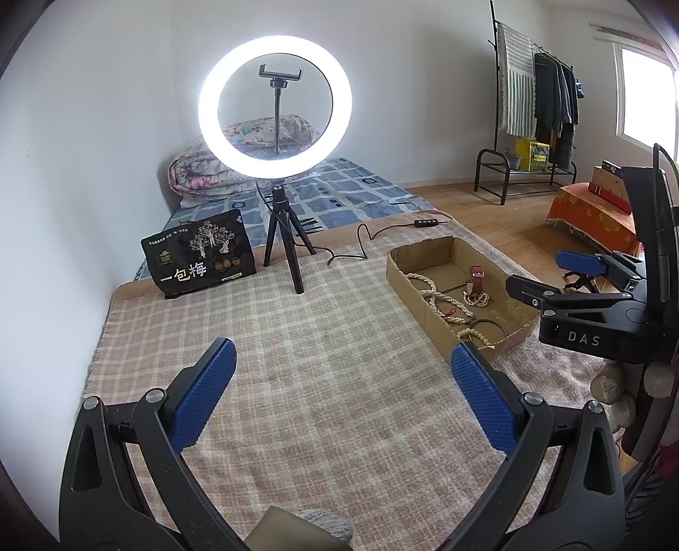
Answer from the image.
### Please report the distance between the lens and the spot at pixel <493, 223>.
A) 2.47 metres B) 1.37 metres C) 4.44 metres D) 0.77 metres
B) 1.37 metres

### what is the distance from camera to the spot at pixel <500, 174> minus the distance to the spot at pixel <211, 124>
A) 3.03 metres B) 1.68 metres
B) 1.68 metres

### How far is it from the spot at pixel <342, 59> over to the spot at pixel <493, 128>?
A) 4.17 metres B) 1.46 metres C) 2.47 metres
B) 1.46 metres

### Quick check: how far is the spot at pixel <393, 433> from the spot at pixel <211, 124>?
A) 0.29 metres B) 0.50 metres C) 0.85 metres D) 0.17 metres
B) 0.50 metres

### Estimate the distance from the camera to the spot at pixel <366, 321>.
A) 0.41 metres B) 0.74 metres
A) 0.41 metres

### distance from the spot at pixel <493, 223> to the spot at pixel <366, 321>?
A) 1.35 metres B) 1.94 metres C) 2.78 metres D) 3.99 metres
A) 1.35 metres

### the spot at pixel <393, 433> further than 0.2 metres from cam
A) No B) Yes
B) Yes

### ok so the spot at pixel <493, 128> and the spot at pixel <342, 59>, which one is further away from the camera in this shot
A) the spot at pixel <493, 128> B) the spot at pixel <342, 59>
A) the spot at pixel <493, 128>

